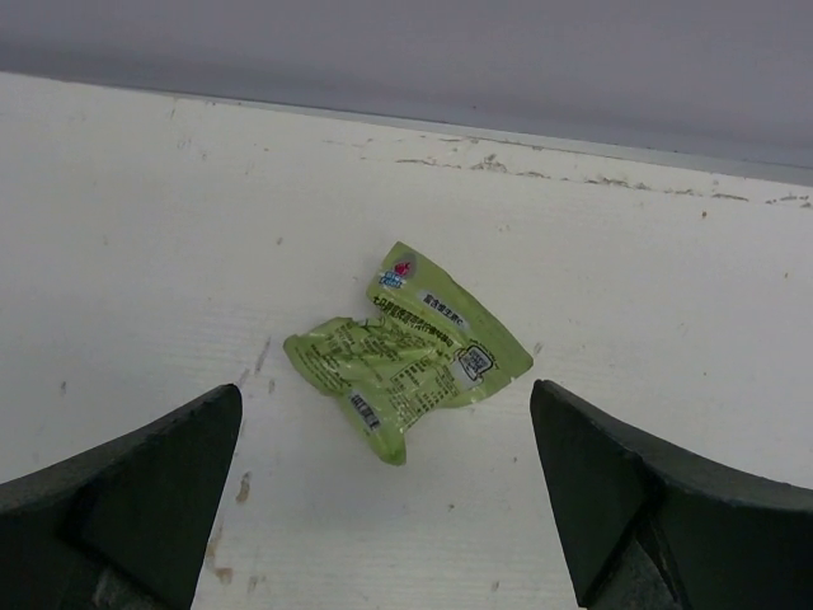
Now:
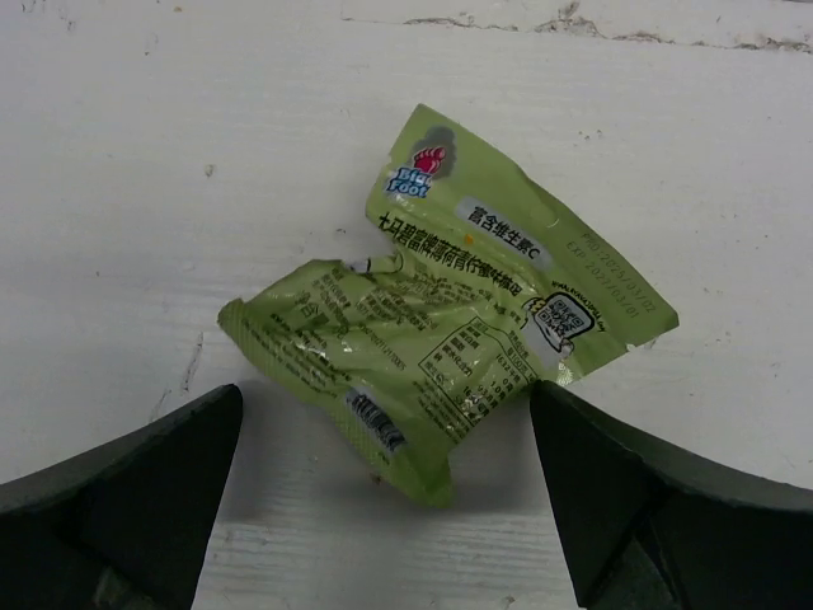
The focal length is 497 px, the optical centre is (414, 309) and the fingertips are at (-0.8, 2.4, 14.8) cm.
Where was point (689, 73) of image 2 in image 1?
[559, 195]
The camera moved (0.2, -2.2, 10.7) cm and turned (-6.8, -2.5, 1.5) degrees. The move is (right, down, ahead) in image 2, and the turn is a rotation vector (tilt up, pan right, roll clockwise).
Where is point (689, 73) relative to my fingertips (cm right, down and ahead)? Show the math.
In image 1: (559, 195)
Lens distortion: small
With the camera's turn undone = (559, 195) rotated by (6.8, 2.5, -1.5) degrees = (585, 124)
Disparity in x = 585 − 689 = -104 px
Pixels from centre = 585 − 414 = 171 px
Depth = (focal length × move right − pixels from centre × move ahead) / disparity = (497 × 0.2 − 171 × 10.7) / (-104) = (99.4 − 1829.7) / (-104) = -1730.3 / (-104) = 16.6 cm
Right of the camera ≈ 9.3 cm
Down from the camera ≈ -8.0 cm
Offset = (right, down, depth) − fingertips = (9.3, -8.0, 16.6) − (-0.8, 2.4, 14.8) = (10.1, -10.4, 1.8) cm
If I closed now, would that point be between the fingertips? no
